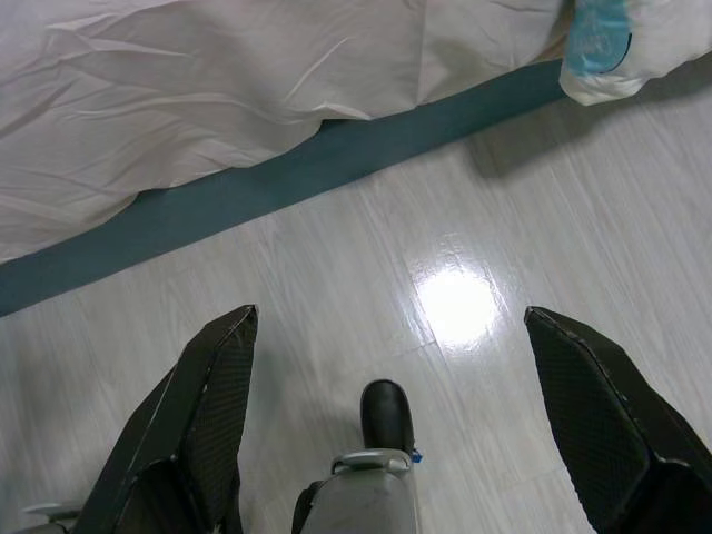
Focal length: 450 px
In this picture, how far from the camera is pixel (134, 428)? Reply in plain English. -> Looks like 0.069 meters.
Judging by depth only, is pixel (619, 324) nearer to the viewer than pixel (217, 417)? -> no
Estimate the distance between the camera and pixel (417, 155). Reply in plain English. -> That's 0.709 meters.
If I drew a straight line from pixel (688, 148) to pixel (417, 155), how long would it be? Reply in plain English. -> Just about 0.414 meters.
